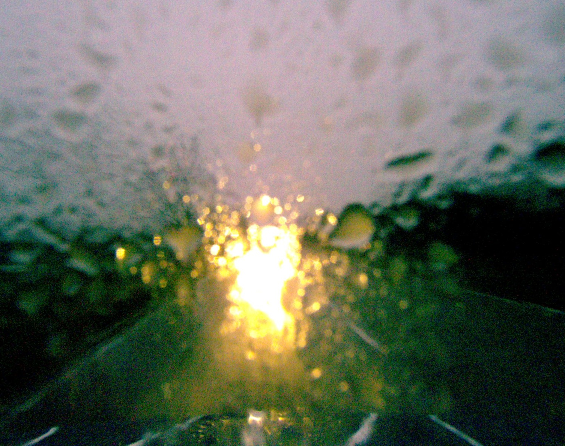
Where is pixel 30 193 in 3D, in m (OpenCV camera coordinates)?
(-10.30, -1.18, 13.31)

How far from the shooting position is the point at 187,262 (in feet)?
83.6

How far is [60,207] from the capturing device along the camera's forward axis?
13.6 metres

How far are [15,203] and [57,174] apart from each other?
2280 mm

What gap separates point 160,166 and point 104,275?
1100cm

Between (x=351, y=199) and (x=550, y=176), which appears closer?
(x=351, y=199)

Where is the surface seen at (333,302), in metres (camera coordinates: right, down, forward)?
(1.27, 2.06, 8.79)

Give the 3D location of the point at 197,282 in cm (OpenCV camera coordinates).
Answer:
(-353, 245, 1369)

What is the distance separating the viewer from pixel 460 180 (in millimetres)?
19318

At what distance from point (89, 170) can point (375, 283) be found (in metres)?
12.3

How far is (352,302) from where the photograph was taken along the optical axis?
28.4 ft

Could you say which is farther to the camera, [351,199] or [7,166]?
[7,166]

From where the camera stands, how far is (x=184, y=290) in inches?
464

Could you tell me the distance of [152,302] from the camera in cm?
935

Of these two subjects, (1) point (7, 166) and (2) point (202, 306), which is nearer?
(2) point (202, 306)

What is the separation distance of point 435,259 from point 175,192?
16590mm

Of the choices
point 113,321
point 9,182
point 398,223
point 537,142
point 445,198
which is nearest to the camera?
point 113,321

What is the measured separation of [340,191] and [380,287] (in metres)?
8.98

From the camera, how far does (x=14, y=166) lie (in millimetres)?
11365

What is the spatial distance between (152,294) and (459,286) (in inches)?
387

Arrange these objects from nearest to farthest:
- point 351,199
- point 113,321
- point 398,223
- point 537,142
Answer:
point 351,199, point 113,321, point 537,142, point 398,223

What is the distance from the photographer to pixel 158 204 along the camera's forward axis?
24426 millimetres

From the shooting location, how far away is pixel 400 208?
2701cm
